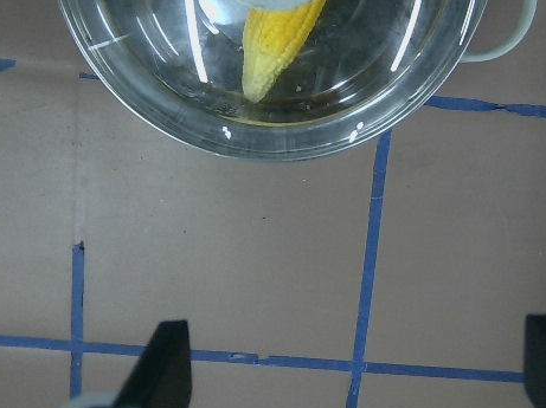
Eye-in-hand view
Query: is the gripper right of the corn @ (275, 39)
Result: yes
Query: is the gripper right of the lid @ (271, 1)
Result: yes
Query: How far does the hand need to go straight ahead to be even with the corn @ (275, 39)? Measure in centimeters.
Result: 20.2 cm
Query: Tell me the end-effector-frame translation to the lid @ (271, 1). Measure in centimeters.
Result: left: 3.2 cm / up: 10.8 cm / forward: 12.2 cm
